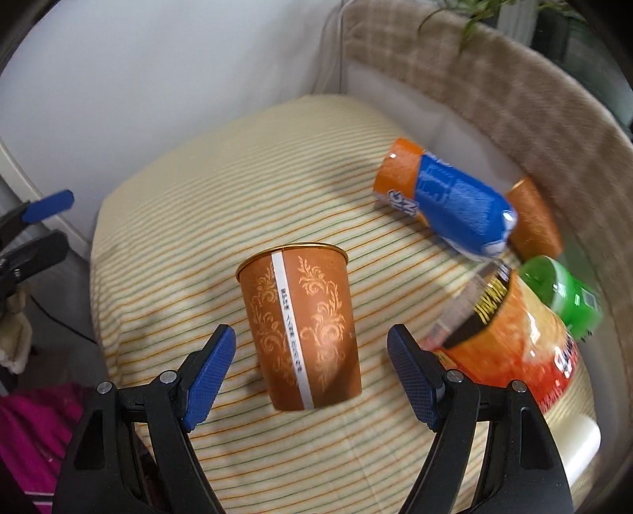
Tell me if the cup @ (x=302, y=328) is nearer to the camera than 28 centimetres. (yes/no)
yes

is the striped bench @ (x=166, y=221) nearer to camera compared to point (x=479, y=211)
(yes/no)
no

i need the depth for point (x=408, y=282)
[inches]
7.2 inches

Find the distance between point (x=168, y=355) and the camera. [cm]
15.8 centimetres

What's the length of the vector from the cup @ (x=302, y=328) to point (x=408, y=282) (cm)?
11.0 centimetres

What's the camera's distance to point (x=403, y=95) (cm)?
27.5 centimetres

